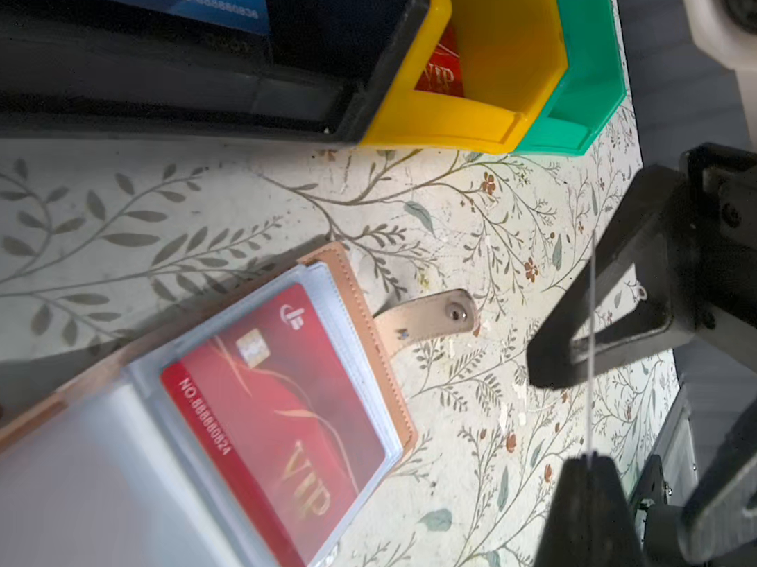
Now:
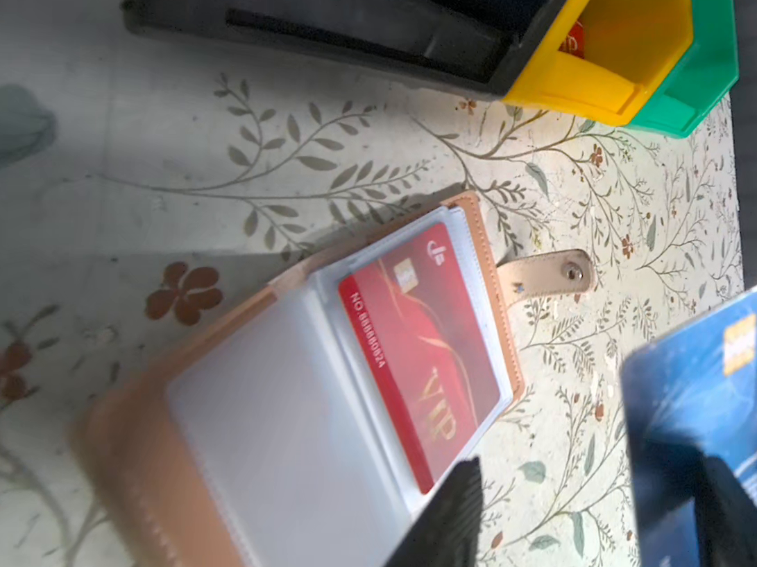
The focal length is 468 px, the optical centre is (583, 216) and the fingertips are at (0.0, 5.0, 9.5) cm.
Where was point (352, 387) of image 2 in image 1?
[190, 482]
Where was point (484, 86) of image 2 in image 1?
[331, 137]
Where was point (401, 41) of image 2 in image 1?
[218, 101]
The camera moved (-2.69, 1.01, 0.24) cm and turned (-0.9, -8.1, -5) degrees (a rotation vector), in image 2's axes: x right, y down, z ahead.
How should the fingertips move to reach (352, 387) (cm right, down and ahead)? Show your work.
Match in image 1: (190, 482)
Lens distortion: small
Without the rotation = (190, 482) rotated by (0.9, 8.1, 5) degrees = (276, 418)
Parallax in x = 276 - 352 = -76 px
Pixels from centre = 276 - 583 = -307 px
Depth = (focal length * move right - pixels from centre * move ahead) / parallax = (468 * (-2.69) - (-307) * 0.24) / (-76) = (-1258.92 - (-73.68)) / (-76) = -1185.24 / (-76) = 15.6 cm
Right of the camera ≈ -7.8 cm
Down from the camera ≈ 5.4 cm
From the fingertips = (right, down, depth) - fingertips = (-7.8, 5.4, 15.6) - (0.0, 5.0, 9.5) = (-7.8, 0.4, 6.1) cm
Between the fingers? no
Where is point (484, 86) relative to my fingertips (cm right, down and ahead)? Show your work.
Match in image 1: (331, 137)
Lens distortion: small
Without the rotation = (331, 137) rotated by (0.9, 8.1, 5) degrees = (418, 117)
Parallax in x = 418 - 484 = -66 px
Pixels from centre = 418 - 583 = -165 px
Depth = (focal length * move right - pixels from centre * move ahead) / parallax = (468 * (-2.69) - (-165) * 0.24) / (-66) = (-1258.92 - (-39.6)) / (-66) = -1219.32 / (-66) = 18.5 cm
Right of the camera ≈ -3.9 cm
Down from the camera ≈ -4.8 cm
From the fingertips = (right, down, depth) - fingertips = (-3.9, -4.8, 18.5) - (0.0, 5.0, 9.5) = (-3.9, -9.8, 9.0) cm
Between the fingers? no
